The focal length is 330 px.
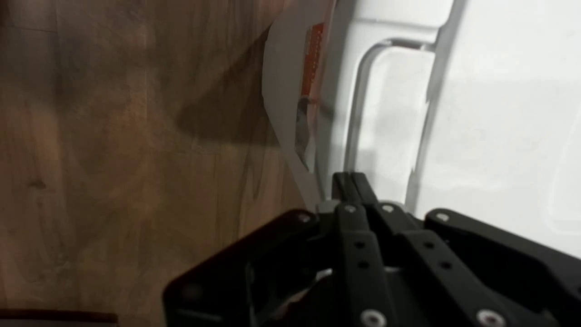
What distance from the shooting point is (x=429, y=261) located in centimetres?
9.1

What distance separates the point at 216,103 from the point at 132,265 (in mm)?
435

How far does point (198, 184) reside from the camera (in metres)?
0.759

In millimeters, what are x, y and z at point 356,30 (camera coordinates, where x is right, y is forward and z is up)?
(30, 158, 63)

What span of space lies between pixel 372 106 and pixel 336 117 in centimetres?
1.9

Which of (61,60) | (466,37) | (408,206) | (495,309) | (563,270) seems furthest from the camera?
(61,60)

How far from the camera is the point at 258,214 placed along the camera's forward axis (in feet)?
2.673

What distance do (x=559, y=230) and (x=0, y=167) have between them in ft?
2.878

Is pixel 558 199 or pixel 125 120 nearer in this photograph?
pixel 558 199

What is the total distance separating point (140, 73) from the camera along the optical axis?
661 millimetres

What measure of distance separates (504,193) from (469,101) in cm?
6.1

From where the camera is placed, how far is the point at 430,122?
16.7 centimetres

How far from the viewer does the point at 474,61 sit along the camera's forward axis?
6.25 inches

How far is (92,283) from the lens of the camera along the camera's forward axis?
2.575ft

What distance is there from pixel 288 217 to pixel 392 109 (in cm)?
8.2

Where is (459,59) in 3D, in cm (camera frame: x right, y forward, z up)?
(7.9, 15.8, 5.0)

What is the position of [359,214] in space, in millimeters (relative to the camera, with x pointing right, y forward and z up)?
(25, 126, -19)

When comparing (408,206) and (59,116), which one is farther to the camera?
(59,116)

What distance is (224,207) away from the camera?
79.1 centimetres

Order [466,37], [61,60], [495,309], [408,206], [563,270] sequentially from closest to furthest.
[495,309] → [563,270] → [466,37] → [408,206] → [61,60]

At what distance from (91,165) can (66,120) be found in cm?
10.0

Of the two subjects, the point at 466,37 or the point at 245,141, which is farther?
the point at 245,141

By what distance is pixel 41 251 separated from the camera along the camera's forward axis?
736 millimetres
